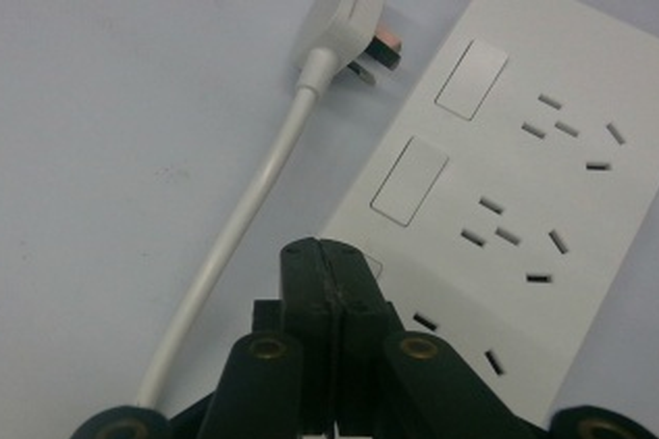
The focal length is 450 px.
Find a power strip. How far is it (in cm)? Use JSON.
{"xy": [493, 207], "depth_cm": 14.6}
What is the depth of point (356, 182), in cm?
15.0
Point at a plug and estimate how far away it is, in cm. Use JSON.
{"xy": [344, 34], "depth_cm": 15.3}
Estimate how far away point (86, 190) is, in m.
0.18
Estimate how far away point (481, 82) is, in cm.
15.6
